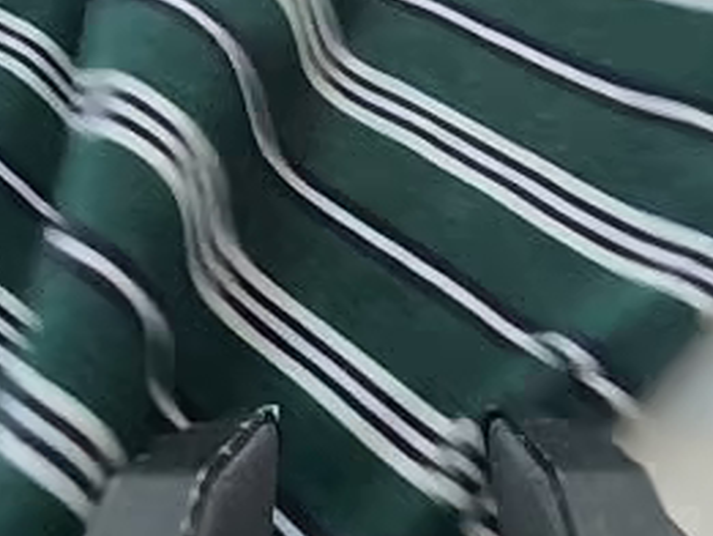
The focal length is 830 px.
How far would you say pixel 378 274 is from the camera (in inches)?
4.80

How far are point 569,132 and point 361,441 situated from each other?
56 millimetres

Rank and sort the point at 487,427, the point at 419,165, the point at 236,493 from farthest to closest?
the point at 419,165 → the point at 487,427 → the point at 236,493

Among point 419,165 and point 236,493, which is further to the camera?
point 419,165

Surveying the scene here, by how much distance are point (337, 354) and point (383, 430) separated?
1.4 centimetres

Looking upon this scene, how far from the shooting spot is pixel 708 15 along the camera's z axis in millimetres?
131

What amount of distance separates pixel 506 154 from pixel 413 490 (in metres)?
0.054

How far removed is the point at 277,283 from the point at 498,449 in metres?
0.046

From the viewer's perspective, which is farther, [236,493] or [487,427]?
[487,427]

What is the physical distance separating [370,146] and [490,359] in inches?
1.58

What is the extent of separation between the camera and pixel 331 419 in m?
0.111

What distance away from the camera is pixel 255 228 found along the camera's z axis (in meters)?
0.126

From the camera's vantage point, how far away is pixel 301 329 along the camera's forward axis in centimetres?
11.9

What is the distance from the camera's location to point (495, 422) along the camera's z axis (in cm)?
9.5

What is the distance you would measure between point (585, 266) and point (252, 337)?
0.158 ft

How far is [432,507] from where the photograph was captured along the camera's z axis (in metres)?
0.102

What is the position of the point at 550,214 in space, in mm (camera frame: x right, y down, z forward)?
(28, -7, 122)

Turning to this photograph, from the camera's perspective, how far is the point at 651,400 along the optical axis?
0.355 feet

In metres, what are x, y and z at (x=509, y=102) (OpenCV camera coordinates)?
(0.023, -0.025, 0.132)

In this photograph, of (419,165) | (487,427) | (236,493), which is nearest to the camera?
(236,493)

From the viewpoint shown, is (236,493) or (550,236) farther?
(550,236)

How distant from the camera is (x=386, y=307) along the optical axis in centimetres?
11.9

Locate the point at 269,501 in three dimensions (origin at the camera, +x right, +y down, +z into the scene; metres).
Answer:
(-0.009, 0.025, 0.085)
